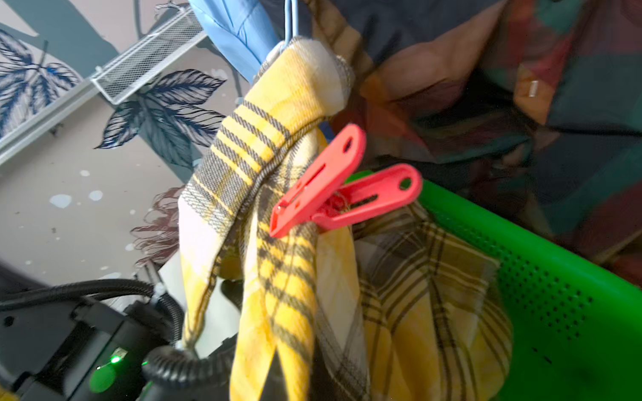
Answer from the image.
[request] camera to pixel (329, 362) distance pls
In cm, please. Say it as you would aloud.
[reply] ten centimetres
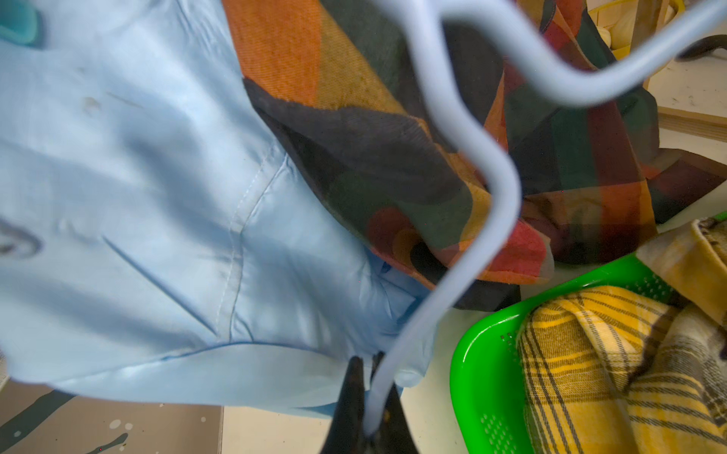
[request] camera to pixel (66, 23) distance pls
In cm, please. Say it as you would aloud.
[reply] eight centimetres
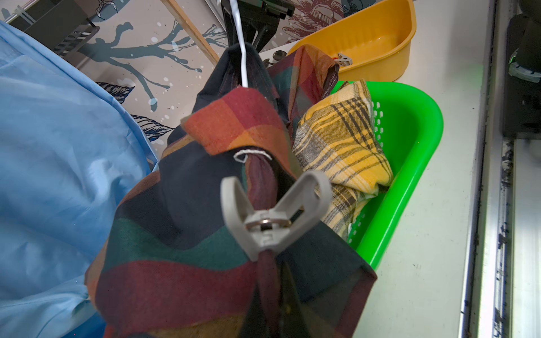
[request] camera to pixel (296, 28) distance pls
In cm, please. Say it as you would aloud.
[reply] sixty-six centimetres
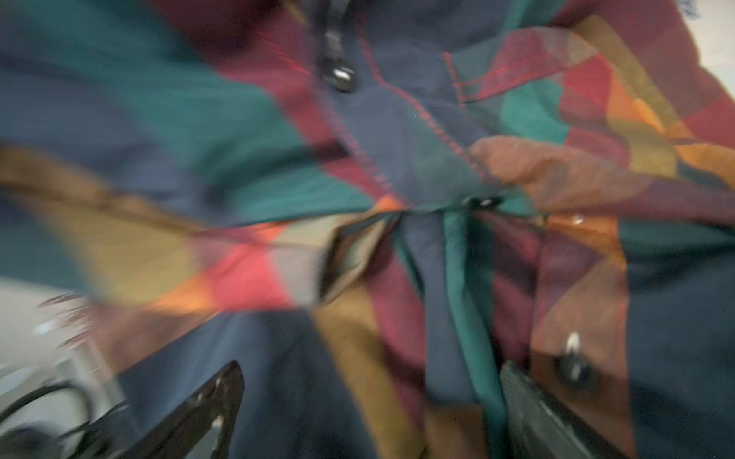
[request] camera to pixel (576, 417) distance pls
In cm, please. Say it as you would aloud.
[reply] seven centimetres
